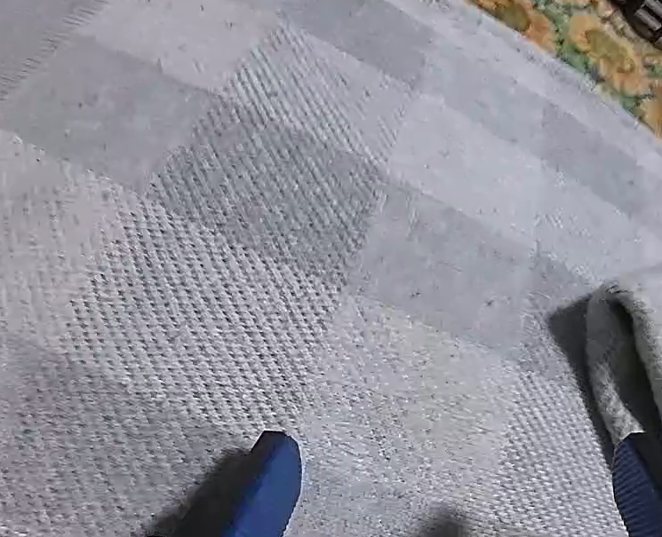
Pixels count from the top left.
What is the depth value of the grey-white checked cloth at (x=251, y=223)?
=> 16.0 cm
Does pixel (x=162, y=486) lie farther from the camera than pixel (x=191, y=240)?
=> no
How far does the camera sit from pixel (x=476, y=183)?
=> 20.1 cm
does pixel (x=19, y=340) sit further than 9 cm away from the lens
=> yes
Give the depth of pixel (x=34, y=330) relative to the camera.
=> 12.5 cm
